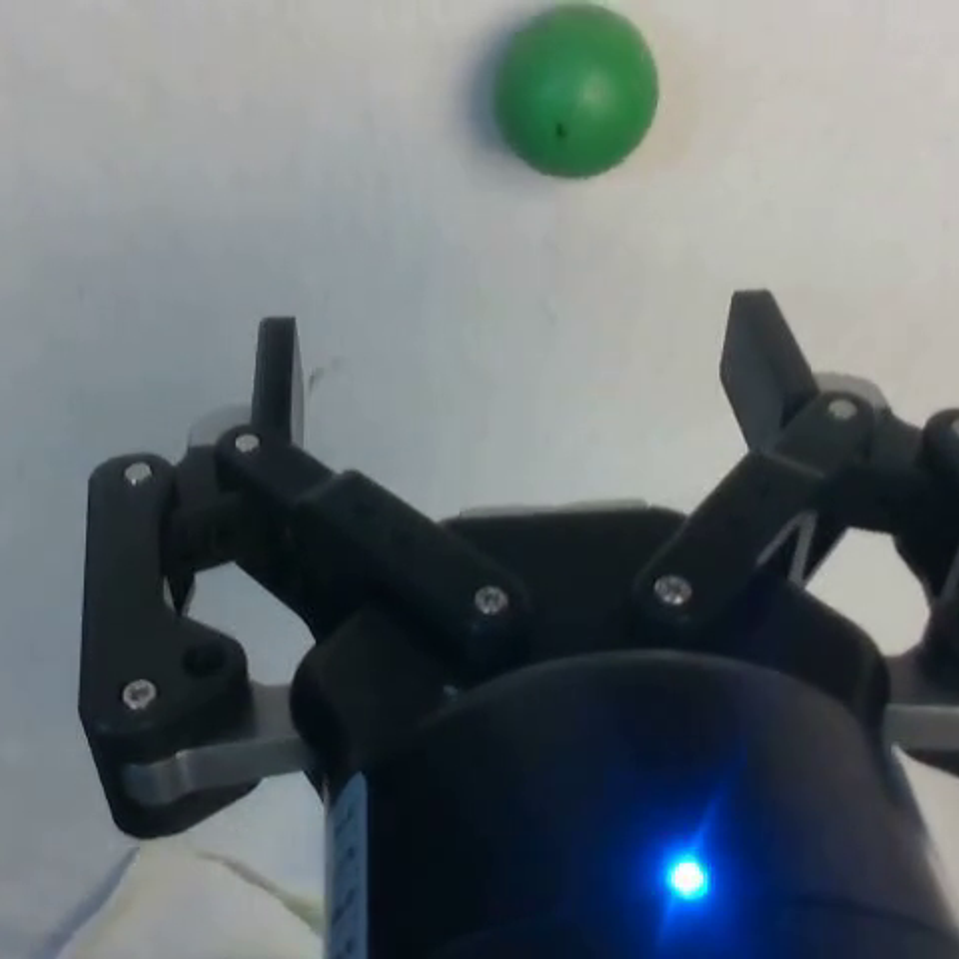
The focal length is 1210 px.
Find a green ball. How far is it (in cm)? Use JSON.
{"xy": [578, 90], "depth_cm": 31.1}
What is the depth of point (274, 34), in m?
0.343
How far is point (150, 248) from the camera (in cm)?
38.8
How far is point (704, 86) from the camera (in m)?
0.347
